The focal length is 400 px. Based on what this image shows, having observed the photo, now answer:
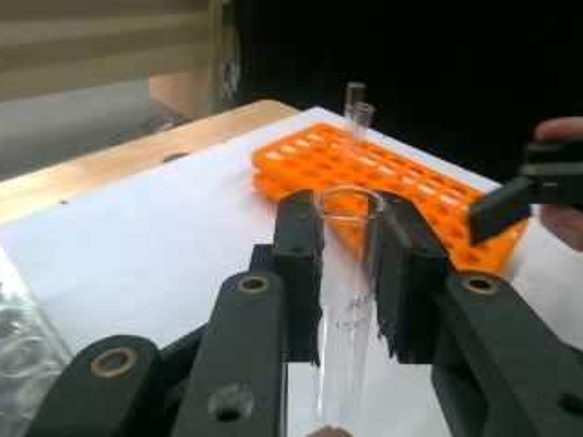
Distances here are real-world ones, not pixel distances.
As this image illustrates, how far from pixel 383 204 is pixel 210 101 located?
1.882 metres

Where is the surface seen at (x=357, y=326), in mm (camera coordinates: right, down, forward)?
(17, 27, 99)

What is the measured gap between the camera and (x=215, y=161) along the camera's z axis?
1.522 ft

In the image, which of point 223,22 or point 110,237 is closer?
point 110,237

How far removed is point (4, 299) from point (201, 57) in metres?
1.745

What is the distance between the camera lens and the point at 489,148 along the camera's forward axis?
1034 mm

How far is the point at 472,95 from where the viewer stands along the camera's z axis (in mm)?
1021

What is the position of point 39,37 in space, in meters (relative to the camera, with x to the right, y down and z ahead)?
(-0.819, -0.590, 1.298)

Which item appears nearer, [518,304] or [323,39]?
[518,304]

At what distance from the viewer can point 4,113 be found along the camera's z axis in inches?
76.10

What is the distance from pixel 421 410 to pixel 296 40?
1379 millimetres

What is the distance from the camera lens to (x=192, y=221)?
37.3 centimetres

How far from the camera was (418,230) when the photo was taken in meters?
0.087

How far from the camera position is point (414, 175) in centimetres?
38.6

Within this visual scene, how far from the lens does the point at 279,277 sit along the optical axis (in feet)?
0.243

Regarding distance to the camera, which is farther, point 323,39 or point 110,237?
point 323,39

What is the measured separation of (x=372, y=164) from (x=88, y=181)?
0.310 meters
